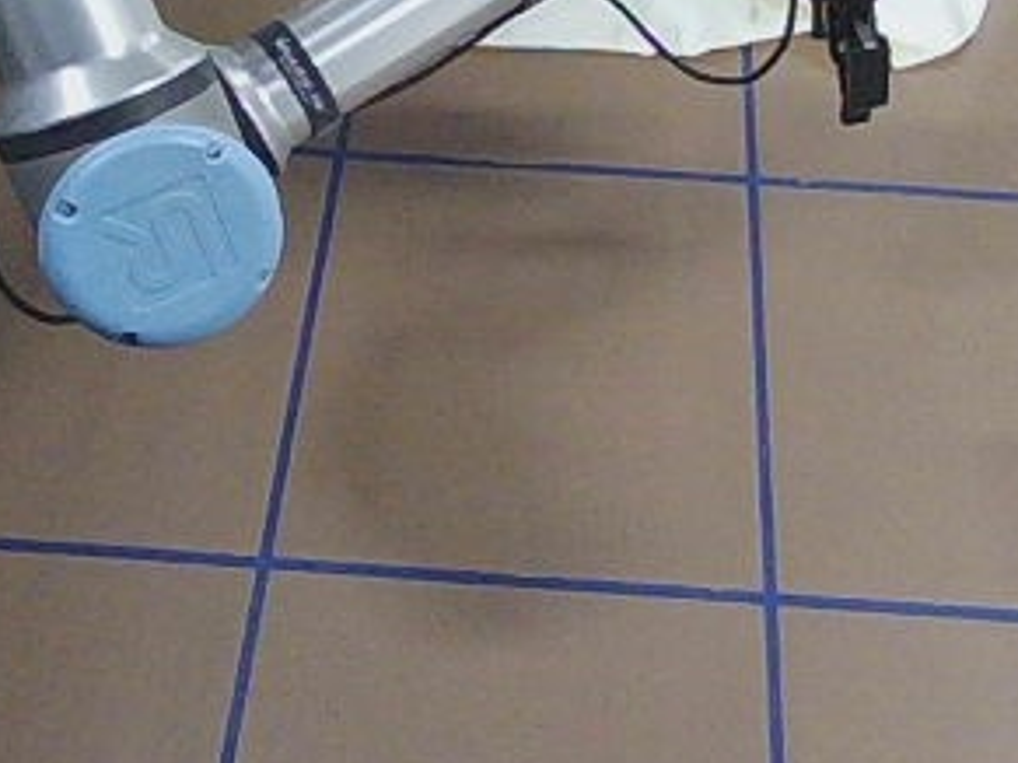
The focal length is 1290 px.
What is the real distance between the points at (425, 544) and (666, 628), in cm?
19.9
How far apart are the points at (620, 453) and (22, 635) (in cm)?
48.8
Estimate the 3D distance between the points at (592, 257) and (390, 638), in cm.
38.2
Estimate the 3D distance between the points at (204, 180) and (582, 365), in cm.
56.1
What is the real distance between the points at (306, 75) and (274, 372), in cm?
40.1
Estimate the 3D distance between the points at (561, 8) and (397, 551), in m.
0.60
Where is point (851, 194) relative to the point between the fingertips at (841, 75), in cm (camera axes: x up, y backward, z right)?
-9.2, -22.2, 6.7
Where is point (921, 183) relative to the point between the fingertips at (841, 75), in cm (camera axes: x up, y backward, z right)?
-8.1, -22.6, 13.4
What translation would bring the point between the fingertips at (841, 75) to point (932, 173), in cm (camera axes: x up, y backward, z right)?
-7.1, -23.5, 14.7
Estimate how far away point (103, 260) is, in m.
0.62
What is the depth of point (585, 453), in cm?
107.2
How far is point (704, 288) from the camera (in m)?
1.17
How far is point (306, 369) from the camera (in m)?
1.12
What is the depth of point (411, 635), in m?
0.99
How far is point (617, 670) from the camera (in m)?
0.97
